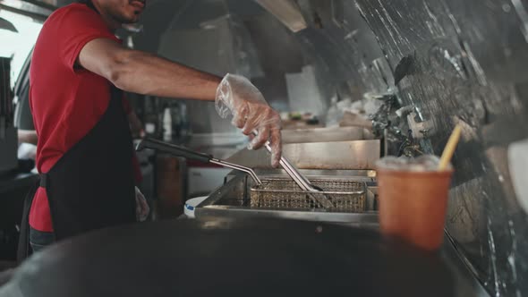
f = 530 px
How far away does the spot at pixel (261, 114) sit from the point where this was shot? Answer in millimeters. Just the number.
1045

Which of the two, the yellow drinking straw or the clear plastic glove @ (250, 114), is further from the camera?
clear plastic glove

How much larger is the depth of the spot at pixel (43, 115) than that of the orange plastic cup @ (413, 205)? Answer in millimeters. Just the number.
507

